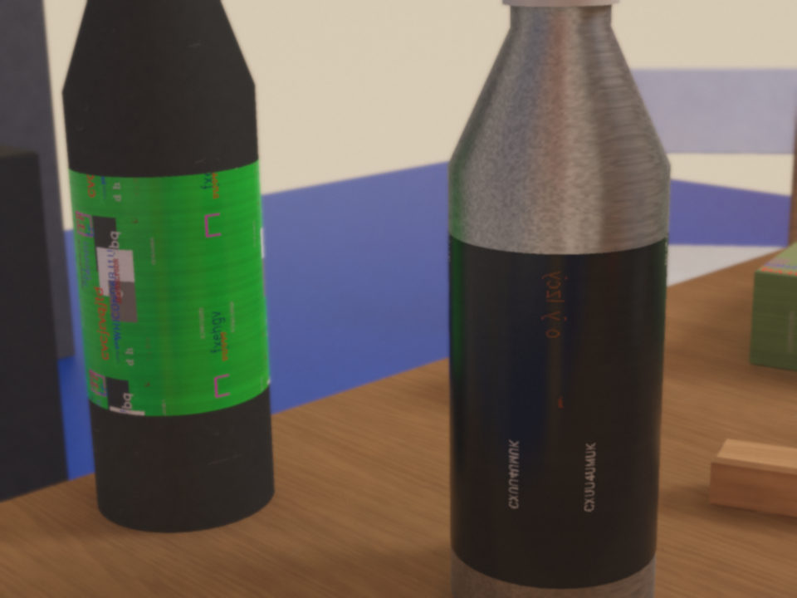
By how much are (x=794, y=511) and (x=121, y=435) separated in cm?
21.5

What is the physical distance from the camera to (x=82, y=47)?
38.6cm

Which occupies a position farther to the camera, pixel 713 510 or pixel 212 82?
pixel 713 510

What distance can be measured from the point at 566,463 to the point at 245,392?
12.3 cm

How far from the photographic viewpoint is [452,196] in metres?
0.336

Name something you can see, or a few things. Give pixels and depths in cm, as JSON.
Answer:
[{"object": "bottle", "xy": [556, 316], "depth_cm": 32.2}]

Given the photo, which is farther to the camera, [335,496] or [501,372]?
[335,496]

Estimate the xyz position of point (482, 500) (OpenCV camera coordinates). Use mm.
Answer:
(23, 54, 345)

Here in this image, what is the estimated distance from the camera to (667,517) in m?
0.417

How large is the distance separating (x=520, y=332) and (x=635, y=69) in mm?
2524

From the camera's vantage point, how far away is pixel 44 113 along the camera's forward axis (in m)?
3.457

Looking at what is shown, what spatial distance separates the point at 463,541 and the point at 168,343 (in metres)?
0.111

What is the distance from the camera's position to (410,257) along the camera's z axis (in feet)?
15.484

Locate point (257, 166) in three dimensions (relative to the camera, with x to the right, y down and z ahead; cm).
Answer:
(-4.5, -4.2, 40.8)

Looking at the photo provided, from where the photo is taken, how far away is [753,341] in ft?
1.836

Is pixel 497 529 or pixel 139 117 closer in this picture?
pixel 497 529

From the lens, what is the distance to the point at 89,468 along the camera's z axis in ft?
9.421

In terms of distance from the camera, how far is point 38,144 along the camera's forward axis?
11.360ft
